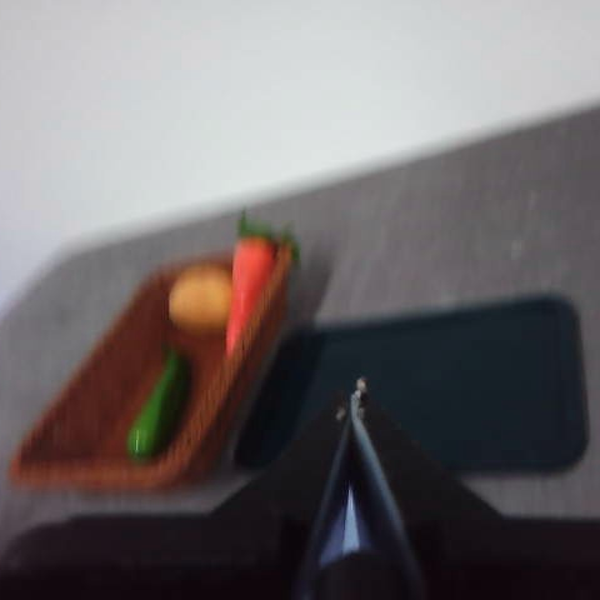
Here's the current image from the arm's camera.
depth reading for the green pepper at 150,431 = 48.3 centimetres
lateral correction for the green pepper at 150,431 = Left
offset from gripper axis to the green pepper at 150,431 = Left: 17.2 centimetres; down: 20.9 centimetres
